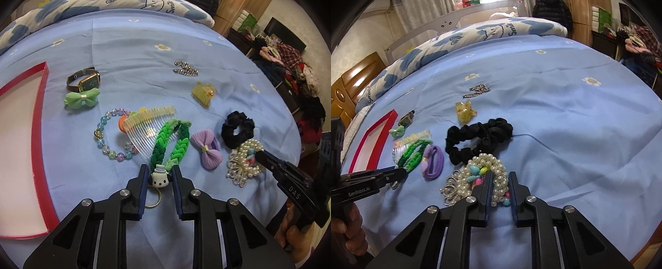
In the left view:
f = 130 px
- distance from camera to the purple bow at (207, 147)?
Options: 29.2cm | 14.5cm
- 14.5cm
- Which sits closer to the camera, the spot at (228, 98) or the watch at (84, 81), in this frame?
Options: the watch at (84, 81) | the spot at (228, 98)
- the watch at (84, 81)
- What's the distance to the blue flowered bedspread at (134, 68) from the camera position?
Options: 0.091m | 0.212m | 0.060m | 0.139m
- 0.212m
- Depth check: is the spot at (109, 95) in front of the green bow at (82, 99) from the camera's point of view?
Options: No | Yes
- No
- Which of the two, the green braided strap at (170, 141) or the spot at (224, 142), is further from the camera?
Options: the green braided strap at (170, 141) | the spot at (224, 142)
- the spot at (224, 142)
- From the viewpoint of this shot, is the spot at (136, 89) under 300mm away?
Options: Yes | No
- Yes
